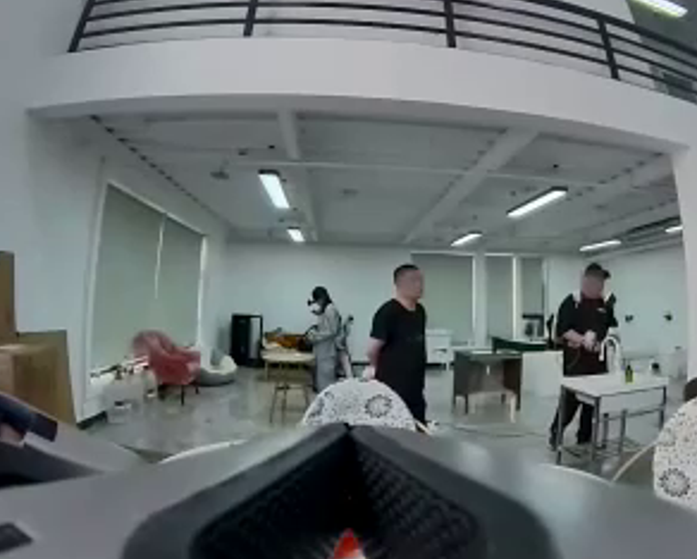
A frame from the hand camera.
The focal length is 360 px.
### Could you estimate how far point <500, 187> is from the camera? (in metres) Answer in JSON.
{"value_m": 4.14}

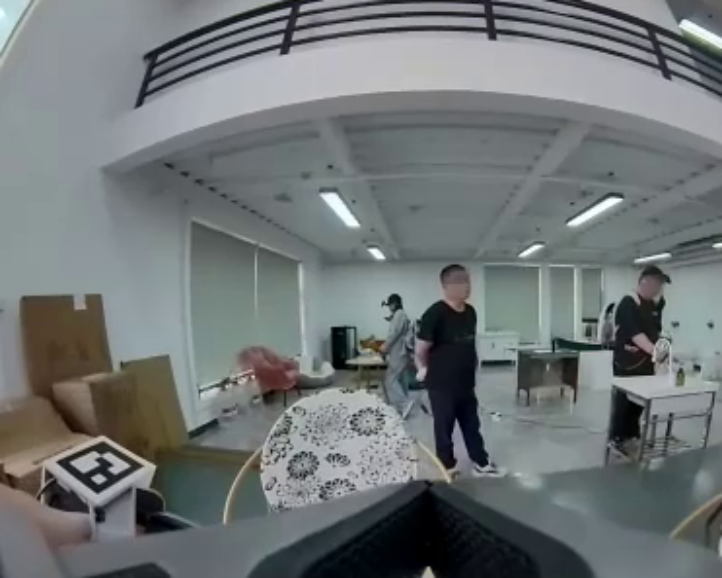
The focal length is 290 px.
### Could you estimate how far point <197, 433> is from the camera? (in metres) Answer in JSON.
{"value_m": 2.98}

